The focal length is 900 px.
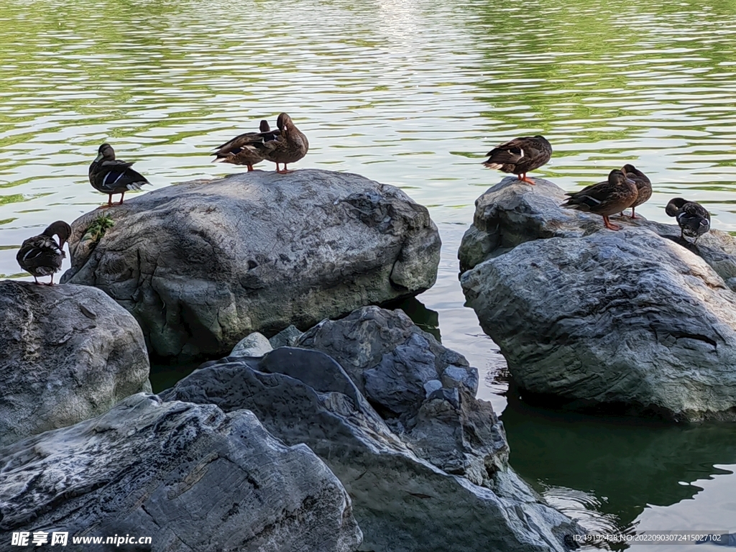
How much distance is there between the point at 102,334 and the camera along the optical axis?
780cm

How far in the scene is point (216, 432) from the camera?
5.08 m

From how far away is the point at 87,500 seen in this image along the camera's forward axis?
15.9ft

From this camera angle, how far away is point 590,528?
21.4ft

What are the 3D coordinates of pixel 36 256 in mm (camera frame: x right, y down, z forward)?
(-3330, -198, 9016)

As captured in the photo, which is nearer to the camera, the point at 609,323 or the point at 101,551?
the point at 101,551

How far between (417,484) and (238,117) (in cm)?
1700

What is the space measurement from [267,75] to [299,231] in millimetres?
18403

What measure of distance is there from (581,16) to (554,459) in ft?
120

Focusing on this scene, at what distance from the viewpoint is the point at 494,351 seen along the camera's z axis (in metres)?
9.84

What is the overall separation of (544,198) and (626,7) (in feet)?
116

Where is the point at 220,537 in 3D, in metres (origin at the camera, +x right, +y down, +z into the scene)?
(-0.78, 1.37, 4.72)

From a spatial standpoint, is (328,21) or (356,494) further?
(328,21)

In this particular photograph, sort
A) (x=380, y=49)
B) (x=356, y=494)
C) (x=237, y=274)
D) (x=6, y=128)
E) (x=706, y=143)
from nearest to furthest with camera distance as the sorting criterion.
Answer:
(x=356, y=494), (x=237, y=274), (x=706, y=143), (x=6, y=128), (x=380, y=49)

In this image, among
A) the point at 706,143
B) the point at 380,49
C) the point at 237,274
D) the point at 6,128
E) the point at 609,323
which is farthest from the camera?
the point at 380,49

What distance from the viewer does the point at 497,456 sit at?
6527 mm

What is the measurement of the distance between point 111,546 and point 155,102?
21.0 meters

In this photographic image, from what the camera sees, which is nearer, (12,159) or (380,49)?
(12,159)

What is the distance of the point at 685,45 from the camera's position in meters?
30.3

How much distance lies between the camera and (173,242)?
9812 millimetres

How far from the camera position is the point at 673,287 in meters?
8.38

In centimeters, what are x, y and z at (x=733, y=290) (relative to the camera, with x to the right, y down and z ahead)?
(408, 16, 1002)

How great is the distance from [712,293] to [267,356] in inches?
182
